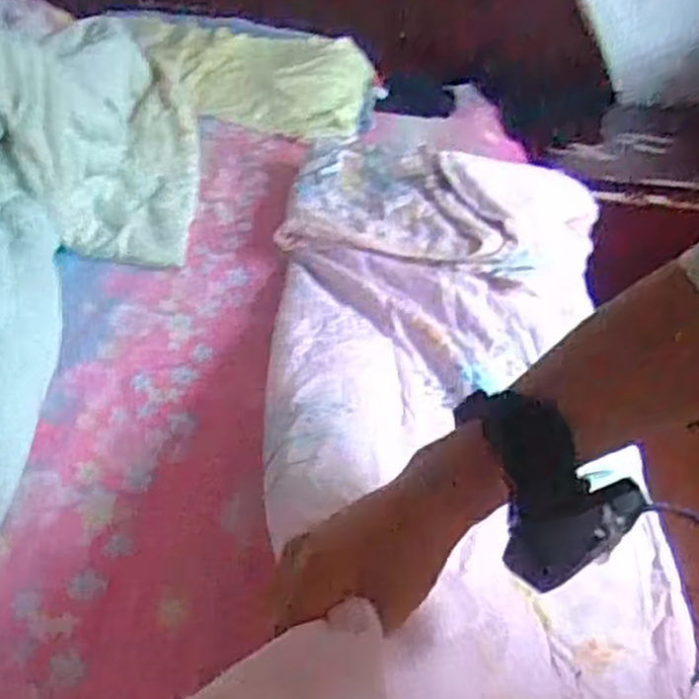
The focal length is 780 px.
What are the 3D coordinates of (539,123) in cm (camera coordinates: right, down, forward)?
(34.3, -41.5, 165.7)

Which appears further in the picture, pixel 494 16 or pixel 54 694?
pixel 494 16

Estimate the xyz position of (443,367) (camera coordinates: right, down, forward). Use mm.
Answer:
(95, 26, 885)

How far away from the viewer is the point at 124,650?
610 millimetres

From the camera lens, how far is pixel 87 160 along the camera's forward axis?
1161mm

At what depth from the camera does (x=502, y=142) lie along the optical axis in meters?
1.532

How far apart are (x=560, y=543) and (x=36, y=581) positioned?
1.521 feet

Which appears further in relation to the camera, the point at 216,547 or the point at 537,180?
the point at 537,180

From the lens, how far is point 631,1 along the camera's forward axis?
1.640 meters

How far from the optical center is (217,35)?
1.588 meters

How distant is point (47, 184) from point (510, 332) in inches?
25.52

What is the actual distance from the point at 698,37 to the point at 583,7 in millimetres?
300

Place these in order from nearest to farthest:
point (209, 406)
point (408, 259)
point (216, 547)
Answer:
1. point (216, 547)
2. point (209, 406)
3. point (408, 259)

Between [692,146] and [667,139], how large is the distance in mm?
45

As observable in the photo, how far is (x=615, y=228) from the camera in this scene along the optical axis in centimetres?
150.4

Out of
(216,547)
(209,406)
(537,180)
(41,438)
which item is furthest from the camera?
(537,180)

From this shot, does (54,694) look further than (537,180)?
No

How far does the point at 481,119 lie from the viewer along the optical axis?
1551 mm

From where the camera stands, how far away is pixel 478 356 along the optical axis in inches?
35.55

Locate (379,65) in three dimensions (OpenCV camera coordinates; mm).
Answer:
(41, -543, 1665)

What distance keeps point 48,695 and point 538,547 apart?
1.341ft

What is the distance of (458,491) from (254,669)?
144mm

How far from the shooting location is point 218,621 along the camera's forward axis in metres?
0.643
